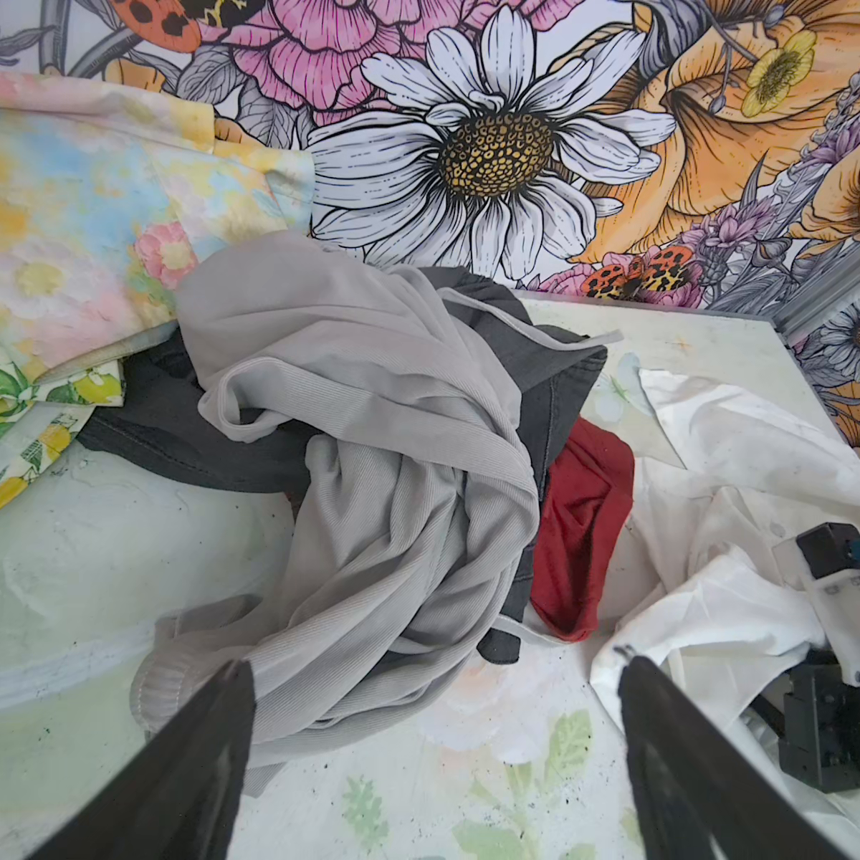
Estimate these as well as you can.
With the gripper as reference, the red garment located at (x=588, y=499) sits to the right.
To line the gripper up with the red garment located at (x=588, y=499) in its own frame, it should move 129 millimetres to the right and 155 millimetres down.
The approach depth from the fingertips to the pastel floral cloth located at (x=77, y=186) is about 277 millimetres.
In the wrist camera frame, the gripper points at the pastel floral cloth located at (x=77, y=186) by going up.
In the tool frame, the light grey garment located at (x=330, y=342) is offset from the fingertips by 51 millimetres to the left, 12 millimetres up and 165 millimetres forward.
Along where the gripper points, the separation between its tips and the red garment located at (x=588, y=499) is 272 millimetres.
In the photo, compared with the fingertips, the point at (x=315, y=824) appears lower.
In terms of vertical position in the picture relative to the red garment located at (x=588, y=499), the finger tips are further down.
